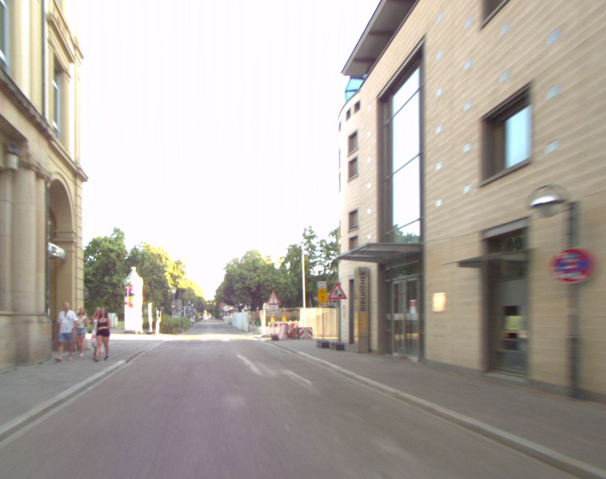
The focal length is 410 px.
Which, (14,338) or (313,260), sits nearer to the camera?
(14,338)

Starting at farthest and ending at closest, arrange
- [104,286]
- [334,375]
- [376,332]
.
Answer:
1. [104,286]
2. [376,332]
3. [334,375]

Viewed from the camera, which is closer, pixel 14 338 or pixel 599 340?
pixel 599 340

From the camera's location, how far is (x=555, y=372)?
8409 mm

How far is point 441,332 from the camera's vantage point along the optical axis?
12.0 metres

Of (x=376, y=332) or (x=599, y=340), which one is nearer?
(x=599, y=340)

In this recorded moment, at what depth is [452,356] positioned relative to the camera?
37.4 ft

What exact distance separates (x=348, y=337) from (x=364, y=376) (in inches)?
352

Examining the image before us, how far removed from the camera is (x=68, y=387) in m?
7.60

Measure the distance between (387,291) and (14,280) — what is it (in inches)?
494

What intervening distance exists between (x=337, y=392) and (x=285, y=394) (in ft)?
4.31

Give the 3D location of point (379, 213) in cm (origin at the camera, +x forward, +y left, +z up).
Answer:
(1665, -252, 82)

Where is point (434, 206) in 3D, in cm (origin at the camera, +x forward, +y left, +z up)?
(1296, -336, 75)

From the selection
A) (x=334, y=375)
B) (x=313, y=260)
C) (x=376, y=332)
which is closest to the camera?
(x=334, y=375)

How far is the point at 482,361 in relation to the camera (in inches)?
407

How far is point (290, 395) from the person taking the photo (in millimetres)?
8127

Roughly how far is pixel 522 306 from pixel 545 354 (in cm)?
127

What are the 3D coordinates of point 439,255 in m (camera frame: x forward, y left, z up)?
(12.42, -3.44, -0.56)

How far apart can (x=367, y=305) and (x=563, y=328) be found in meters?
8.57

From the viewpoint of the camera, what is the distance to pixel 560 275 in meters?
8.25

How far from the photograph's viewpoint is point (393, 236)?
1586 centimetres

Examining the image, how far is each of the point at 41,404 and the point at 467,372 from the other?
971 cm

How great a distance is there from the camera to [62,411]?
6.04m
